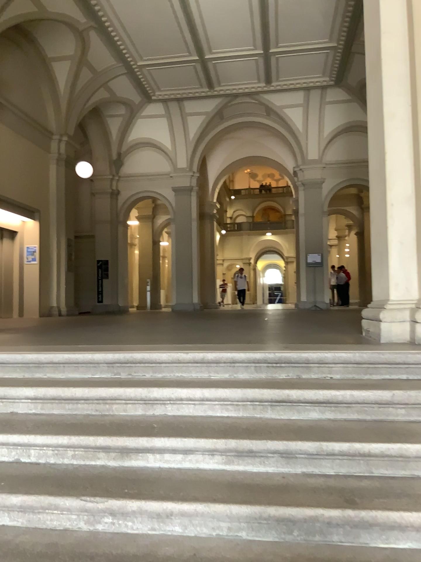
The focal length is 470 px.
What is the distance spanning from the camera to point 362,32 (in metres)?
3.85

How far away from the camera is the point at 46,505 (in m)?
1.84

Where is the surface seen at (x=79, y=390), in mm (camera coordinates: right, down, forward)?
(-701, 621, 2520)

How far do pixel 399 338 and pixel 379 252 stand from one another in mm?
597

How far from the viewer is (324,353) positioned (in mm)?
2592

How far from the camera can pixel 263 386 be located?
100.0 inches

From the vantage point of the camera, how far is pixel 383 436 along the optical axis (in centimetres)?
206

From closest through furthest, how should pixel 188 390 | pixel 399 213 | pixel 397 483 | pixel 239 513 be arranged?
1. pixel 239 513
2. pixel 397 483
3. pixel 188 390
4. pixel 399 213

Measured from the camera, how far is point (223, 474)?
194cm

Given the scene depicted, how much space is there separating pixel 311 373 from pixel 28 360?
5.29 ft

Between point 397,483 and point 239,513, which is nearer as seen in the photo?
point 239,513

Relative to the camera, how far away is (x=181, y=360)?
2732 millimetres

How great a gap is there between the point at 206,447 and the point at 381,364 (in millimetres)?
1032

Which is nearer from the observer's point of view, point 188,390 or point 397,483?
point 397,483

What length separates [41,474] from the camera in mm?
1983

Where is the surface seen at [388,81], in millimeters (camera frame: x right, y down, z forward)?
(1237, -1340, 3254)

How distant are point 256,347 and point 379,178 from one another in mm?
1463

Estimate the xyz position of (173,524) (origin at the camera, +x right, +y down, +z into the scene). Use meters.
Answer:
(-0.14, 0.93, 1.75)

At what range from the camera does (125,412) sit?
233cm

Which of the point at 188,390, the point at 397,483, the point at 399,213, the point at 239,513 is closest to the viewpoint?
the point at 239,513

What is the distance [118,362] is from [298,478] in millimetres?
1262

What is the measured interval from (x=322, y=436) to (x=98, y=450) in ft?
3.30
